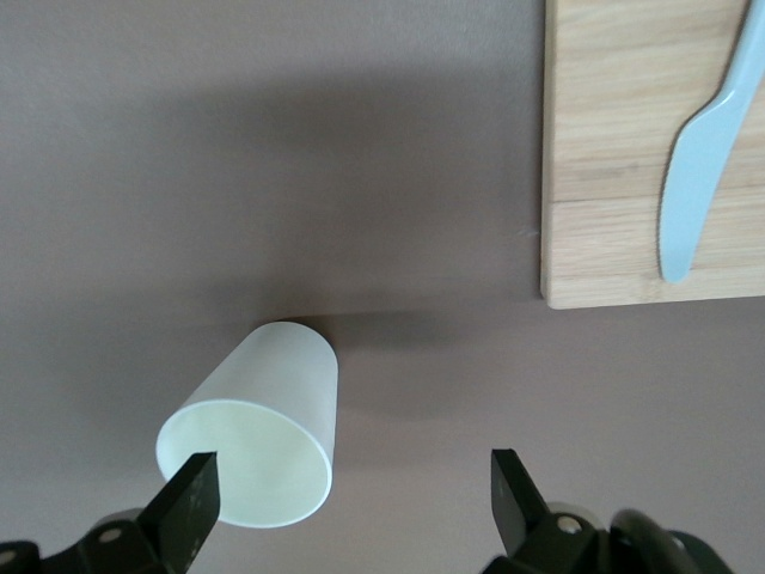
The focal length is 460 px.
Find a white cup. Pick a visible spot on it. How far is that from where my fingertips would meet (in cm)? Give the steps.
Where the fingertips would meet: at (354, 457), depth: about 16.4 cm
White cup: at (277, 364), depth: about 21.3 cm
Forward = object depth - fingertip depth = 21.3 - 16.4 = 4.9 cm
Right of the fingertips: about -3.9 cm
Down from the fingertips: about -2.5 cm
Straight-line distance = sqrt(forward^2 + right^2 + down^2) = sqrt(4.9^2 + (-3.9)^2 + (-2.5)^2) = 6.7 cm
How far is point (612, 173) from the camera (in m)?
0.199
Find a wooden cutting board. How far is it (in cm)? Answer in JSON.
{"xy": [634, 66], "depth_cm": 18.1}
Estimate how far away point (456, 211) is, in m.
0.223
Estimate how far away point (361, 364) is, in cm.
26.5
